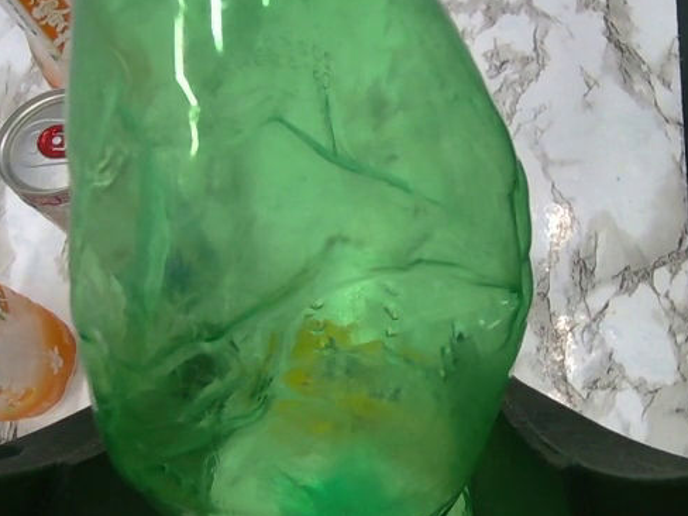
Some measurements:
(1) What's nearer the camera in this picture, point (495, 96) or point (182, 474)? Use a full sentence.
Solution: Of point (182, 474) and point (495, 96), the one nearer the lens is point (182, 474).
(2) Give me the range from the camera to point (181, 188). Use a full sentence.
Solution: Point (181, 188) appears at a camera distance of 2.9 in.
(3) What depth does the camera see point (413, 488) at? Use a full sentence.
Solution: In this image, the depth of point (413, 488) is roughly 3.5 in.
(4) Who is nearer to the camera, point (398, 44) or point (661, 250)? Use a full sentence.
Solution: In the depth comparison of point (398, 44) and point (661, 250), the closer one is point (398, 44).
(5) Depth estimate for point (66, 409), please. Use a full sentence.
Solution: The camera is separated from point (66, 409) by 12.5 in.
